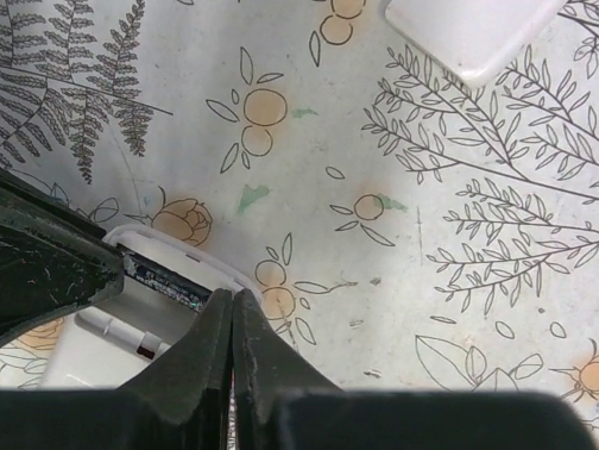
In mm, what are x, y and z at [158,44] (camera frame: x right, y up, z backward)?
(-42, 53, -149)

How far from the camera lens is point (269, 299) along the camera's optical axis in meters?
0.16

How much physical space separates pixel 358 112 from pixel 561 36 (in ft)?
0.19

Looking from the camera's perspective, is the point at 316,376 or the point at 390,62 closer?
the point at 316,376

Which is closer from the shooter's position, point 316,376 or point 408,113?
point 316,376

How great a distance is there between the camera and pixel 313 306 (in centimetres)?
16.5

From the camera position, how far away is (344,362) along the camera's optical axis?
0.553 feet

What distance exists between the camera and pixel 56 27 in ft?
0.48

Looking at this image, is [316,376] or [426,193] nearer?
[316,376]

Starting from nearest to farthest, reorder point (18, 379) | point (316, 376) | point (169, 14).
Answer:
point (316, 376)
point (169, 14)
point (18, 379)

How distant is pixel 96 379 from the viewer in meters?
0.16

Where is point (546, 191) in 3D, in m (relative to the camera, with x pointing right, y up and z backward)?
(0.070, 0.010, -0.158)

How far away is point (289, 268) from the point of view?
162mm

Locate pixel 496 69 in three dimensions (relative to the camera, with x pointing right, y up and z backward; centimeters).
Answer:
(5.2, 4.2, -14.6)

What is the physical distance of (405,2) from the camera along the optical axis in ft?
0.47

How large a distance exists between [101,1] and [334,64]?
0.07 m

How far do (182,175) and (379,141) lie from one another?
0.197ft

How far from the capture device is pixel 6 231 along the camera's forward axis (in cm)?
11.1

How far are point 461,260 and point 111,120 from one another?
0.377 feet

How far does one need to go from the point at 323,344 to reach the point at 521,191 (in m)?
0.07

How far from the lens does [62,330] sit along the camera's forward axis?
0.16 metres

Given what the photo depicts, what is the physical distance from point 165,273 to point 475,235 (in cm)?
9.3

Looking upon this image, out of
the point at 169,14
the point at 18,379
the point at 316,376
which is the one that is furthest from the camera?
the point at 18,379
